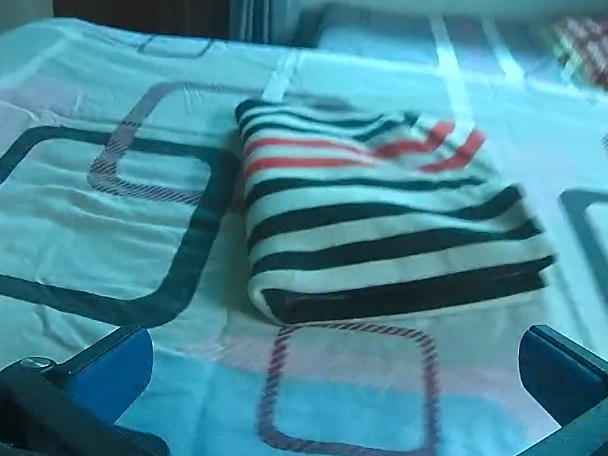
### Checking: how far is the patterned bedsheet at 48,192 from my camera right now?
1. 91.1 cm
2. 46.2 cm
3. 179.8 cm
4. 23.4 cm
2

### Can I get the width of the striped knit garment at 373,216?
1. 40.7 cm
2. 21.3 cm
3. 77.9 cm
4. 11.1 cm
2

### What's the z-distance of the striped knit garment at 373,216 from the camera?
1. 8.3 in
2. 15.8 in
2

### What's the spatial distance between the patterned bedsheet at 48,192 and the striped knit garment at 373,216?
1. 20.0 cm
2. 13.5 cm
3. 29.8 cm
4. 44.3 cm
3

